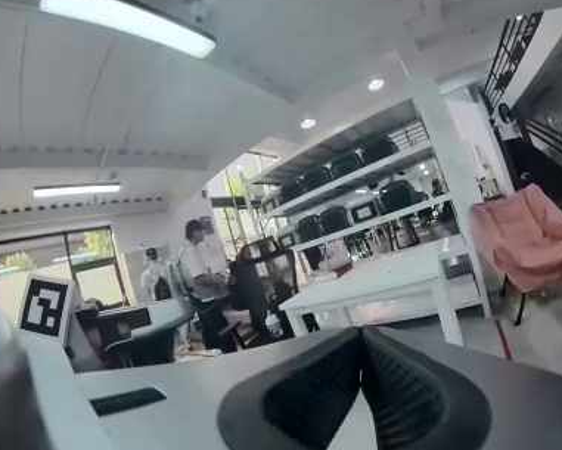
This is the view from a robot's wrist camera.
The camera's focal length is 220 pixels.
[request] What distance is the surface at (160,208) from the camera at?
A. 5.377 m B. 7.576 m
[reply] A.
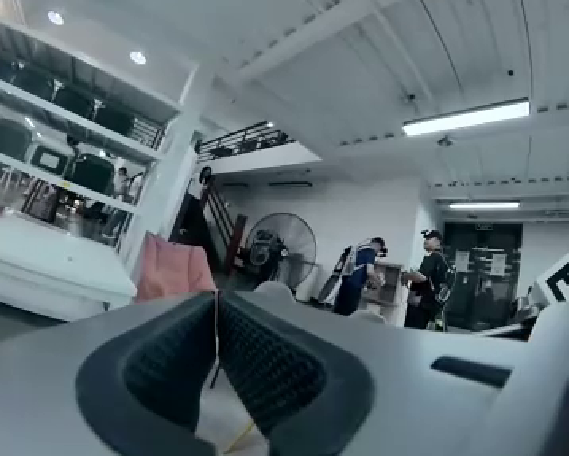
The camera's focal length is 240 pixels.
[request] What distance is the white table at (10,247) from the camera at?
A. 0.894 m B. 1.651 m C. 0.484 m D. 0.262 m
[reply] C.
